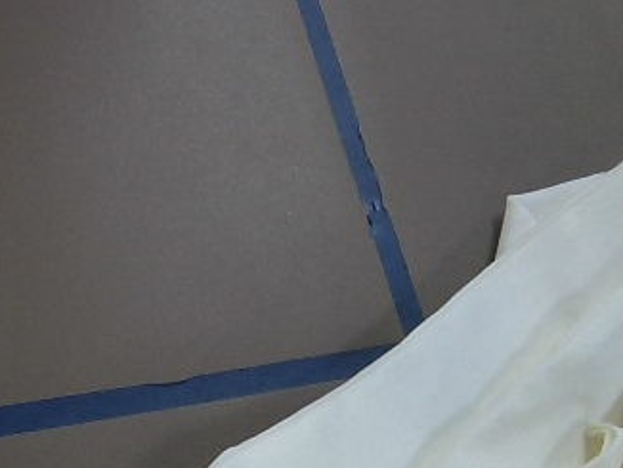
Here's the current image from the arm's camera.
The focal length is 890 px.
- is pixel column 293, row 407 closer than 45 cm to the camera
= yes
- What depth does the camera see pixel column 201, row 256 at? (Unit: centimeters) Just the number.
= 32.3
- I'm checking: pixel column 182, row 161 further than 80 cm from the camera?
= no
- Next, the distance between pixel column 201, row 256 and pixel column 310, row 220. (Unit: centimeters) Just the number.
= 4.7
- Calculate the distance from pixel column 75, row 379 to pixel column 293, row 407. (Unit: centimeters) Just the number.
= 7.6
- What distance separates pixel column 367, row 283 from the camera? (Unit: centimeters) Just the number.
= 34.0
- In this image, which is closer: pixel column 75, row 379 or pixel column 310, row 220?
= pixel column 75, row 379
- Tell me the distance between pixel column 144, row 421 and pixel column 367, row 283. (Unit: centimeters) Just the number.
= 10.1
